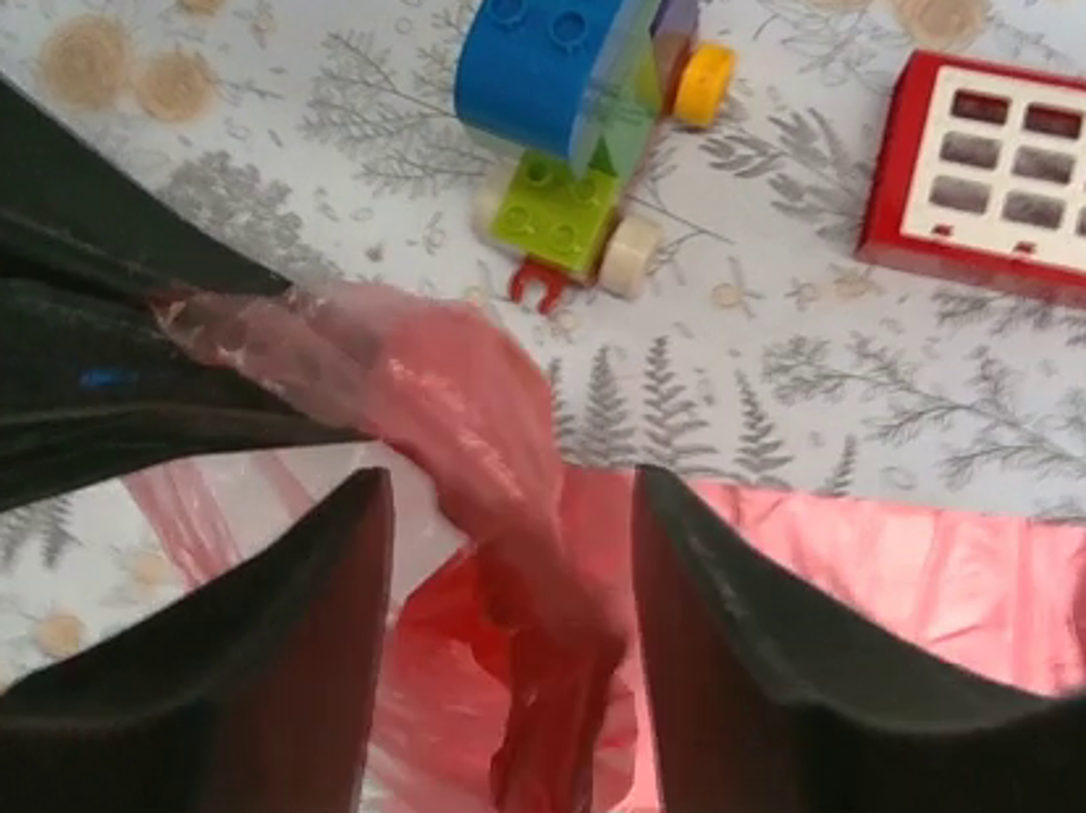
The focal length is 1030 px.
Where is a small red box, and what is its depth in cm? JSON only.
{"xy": [1034, 184], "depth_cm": 31.1}
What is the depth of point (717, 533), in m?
0.117
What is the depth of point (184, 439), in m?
0.137
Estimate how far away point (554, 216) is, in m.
0.320
